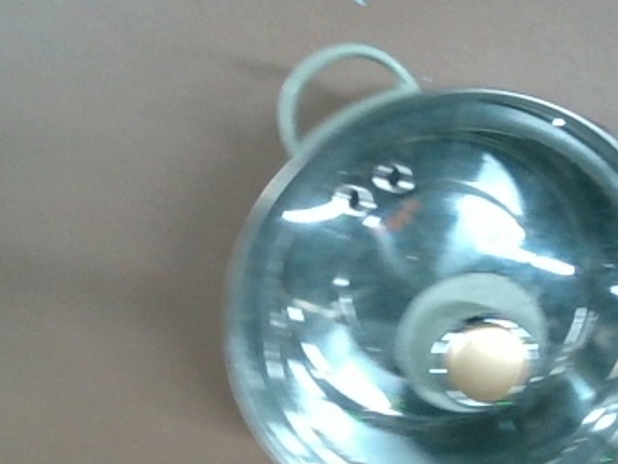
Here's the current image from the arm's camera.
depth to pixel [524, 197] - 40 cm
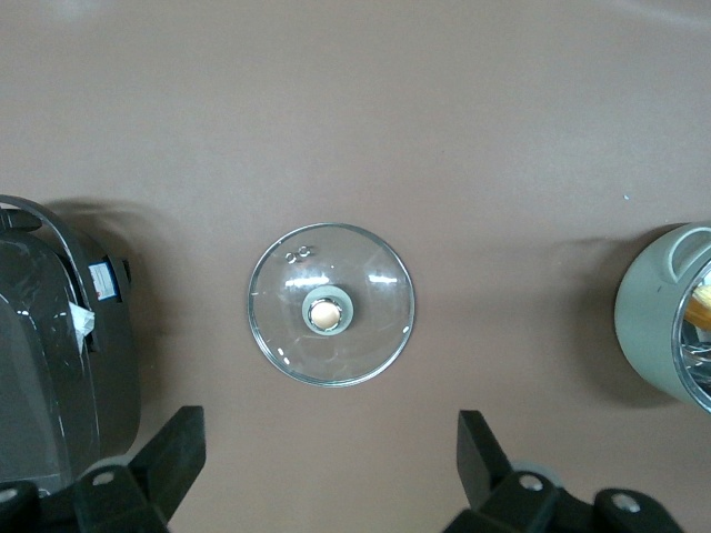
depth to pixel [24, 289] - 46 cm
